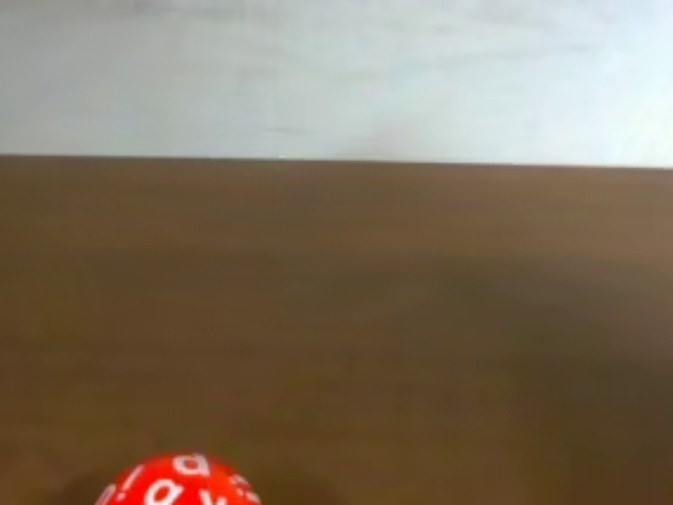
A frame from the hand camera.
- Need depth of point (641, 263) from the camera.
- roughly 19.3 inches
- From where this photo was taken, how far away is point (230, 156)?
- roughly 24.6 inches
- What depth would a depth sensor at the camera report for point (126, 8)?
- roughly 22.4 inches
- Tell which is farther away: point (244, 31) or point (268, 409).
- point (244, 31)
- Estimate the distance between the camera and point (428, 107).
- roughly 23.7 inches
- At what distance from the camera does point (55, 208) appear?
- roughly 21.2 inches
- Distance between point (244, 31) and point (126, 8) please
- roughly 3.5 inches
- I need the actual distance from point (641, 263) to point (230, 156), not the on-screen one.
- roughly 12.5 inches
